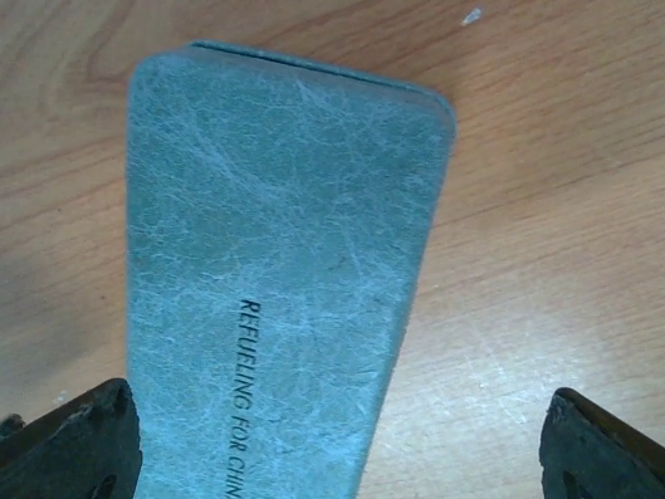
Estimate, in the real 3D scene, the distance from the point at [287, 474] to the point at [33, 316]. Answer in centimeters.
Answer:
11.5 cm
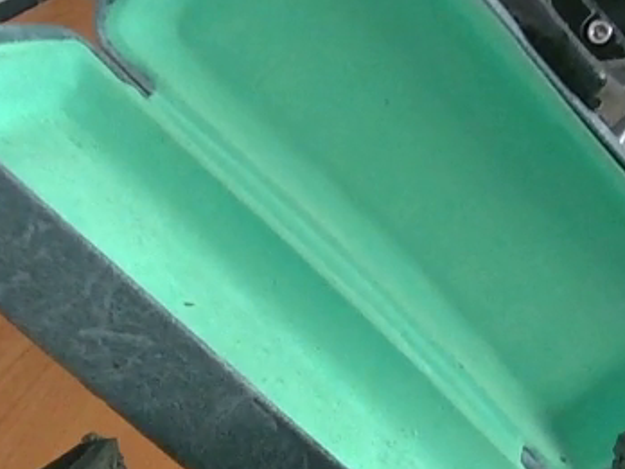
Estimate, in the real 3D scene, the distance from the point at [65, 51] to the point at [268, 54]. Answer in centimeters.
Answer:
4.2 cm
